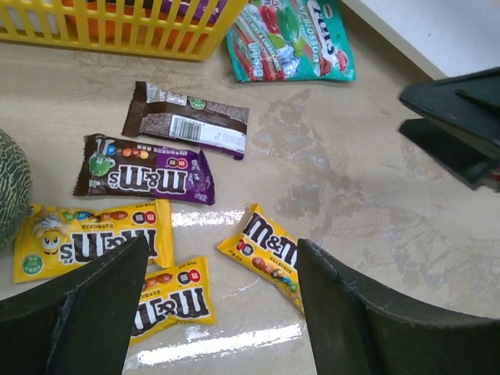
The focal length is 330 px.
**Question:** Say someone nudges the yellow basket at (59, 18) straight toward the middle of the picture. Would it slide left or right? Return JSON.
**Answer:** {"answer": "right"}

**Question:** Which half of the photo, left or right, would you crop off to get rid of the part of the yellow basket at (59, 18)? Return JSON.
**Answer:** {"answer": "left"}

